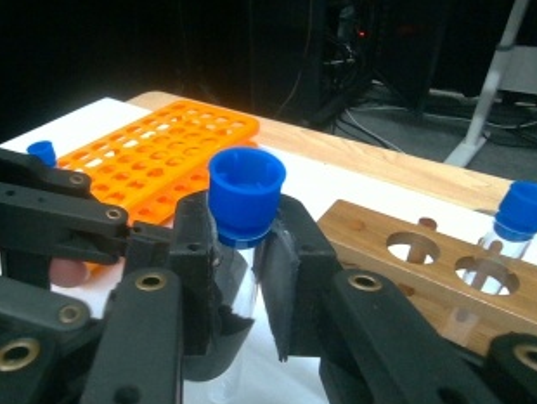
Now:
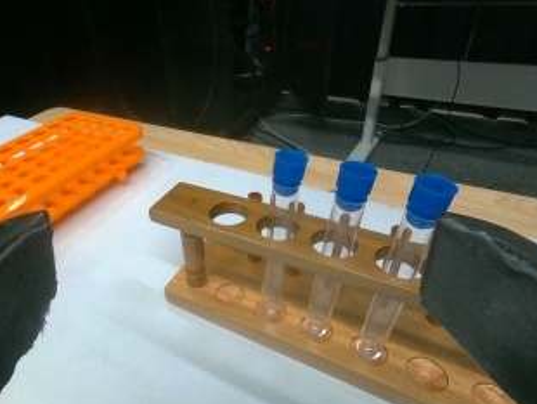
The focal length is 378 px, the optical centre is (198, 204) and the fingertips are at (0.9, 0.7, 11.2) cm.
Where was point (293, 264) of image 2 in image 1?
[516, 329]
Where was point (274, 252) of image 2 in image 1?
[489, 309]
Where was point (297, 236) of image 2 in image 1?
[518, 292]
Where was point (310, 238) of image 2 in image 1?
out of view
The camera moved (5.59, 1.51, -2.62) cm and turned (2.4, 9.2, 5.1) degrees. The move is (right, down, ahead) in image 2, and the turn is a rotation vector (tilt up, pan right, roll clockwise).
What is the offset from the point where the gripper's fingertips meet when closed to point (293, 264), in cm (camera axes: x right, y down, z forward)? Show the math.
In image 1: (516, 329)
Lens distortion: small
Without the rotation = (516, 329) rotated by (-2.4, -9.2, -5.1) degrees = (436, 308)
Parallax in x = 436 - 293 = 143 px
Pixels from centre = 436 - 198 = 238 px
Depth = (focal length * move right - pixels from centre * move ahead) / parallax = (378 * 5.59 - 238 * (-2.62)) / 143 = (2113.02 - (-623.56)) / 143 = 2736.58 / 143 = 19.1 cm
Right of the camera = (x - centre x) * depth / focal length = (293 - 198) * 19.1 / 378 = 4.8 cm
Down from the camera = (y - centre y) * depth / focal length = (264 - 204) * 19.1 / 378 = 3.0 cm
From the fingertips = (right, down, depth) - fingertips = (4.8, 3.0, 19.1) - (0.9, 0.7, 11.2) = (3.9, 2.3, 7.9) cm
If I closed now, would that point be between the fingertips? no
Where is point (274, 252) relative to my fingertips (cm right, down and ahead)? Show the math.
In image 1: (489, 309)
Lens distortion: small
Without the rotation = (489, 309) rotated by (-2.4, -9.2, -5.1) degrees = (412, 293)
Parallax in x = 412 - 274 = 138 px
Pixels from centre = 412 - 198 = 214 px
Depth = (focal length * move right - pixels from centre * move ahead) / parallax = (378 * 5.59 - 214 * (-2.62)) / 138 = (2113.02 - (-560.68)) / 138 = 2673.7 / 138 = 19.4 cm
Right of the camera = (x - centre x) * depth / focal length = (274 - 198) * 19.4 / 378 = 3.9 cm
Down from the camera = (y - centre y) * depth / focal length = (252 - 204) * 19.4 / 378 = 2.5 cm
From the fingertips = (right, down, depth) - fingertips = (3.9, 2.5, 19.4) - (0.9, 0.7, 11.2) = (3.0, 1.8, 8.2) cm
If I closed now, would that point be between the fingertips? no
